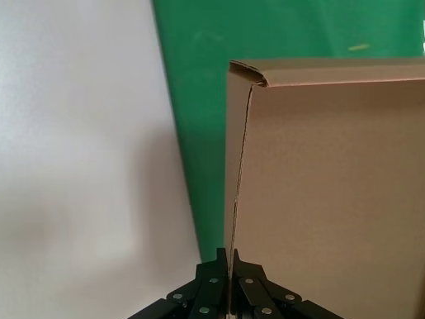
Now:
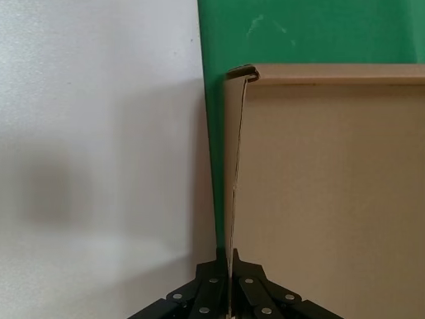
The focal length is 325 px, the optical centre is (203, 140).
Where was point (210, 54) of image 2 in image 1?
[168, 57]
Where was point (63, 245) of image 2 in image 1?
[85, 178]
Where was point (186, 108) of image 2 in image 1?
[156, 93]
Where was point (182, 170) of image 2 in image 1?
[157, 134]
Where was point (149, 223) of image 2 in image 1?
[138, 167]
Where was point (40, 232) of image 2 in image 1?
[71, 170]
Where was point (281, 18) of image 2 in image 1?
[217, 29]
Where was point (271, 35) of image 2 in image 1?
[211, 41]
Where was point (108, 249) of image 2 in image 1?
[113, 182]
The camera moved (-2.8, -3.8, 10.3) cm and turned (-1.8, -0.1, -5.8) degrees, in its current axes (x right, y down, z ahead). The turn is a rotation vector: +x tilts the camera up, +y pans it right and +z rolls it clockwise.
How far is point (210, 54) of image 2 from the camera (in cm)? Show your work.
Match in image 1: (168, 57)
Lens distortion: small
Without the rotation = (168, 57) rotated by (1.8, 0.1, 5.8) degrees = (177, 43)
Parallax in x = 177 − 210 = -33 px
Pixels from centre = 177 − 203 = -26 px
Depth = (focal length × move right − pixels from centre × move ahead) ÷ parallax = (325 × (-2.8) − (-26) × 10.3) ÷ (-33) = (-910 − (-267.8)) ÷ (-33) = -642.2 ÷ (-33) = 19.5 cm
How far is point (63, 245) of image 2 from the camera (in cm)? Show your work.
Match in image 1: (85, 178)
Lens distortion: small
Without the rotation = (85, 178) rotated by (1.8, 0.1, 5.8) degrees = (83, 156)
Parallax in y = 156 − 245 = -89 px
Pixels from centre = 156 − 140 = 16 px
Depth = (focal length × move down − pixels from centre × move ahead) ÷ parallax = (325 × (-3.8) − 16 × 10.3) ÷ (-89) = (-1235 − 164.8) ÷ (-89) = -1399.8 ÷ (-89) = 15.7 cm
